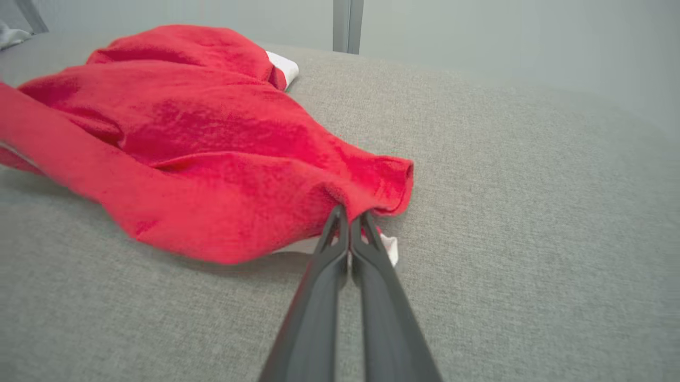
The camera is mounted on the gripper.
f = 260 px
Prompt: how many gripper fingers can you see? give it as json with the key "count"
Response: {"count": 2}

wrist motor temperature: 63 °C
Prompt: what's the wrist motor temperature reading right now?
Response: it's 63 °c

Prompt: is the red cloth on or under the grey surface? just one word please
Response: on

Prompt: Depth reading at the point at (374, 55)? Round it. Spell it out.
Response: Sixty-eight centimetres.

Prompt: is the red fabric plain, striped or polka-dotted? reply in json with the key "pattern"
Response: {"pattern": "plain"}

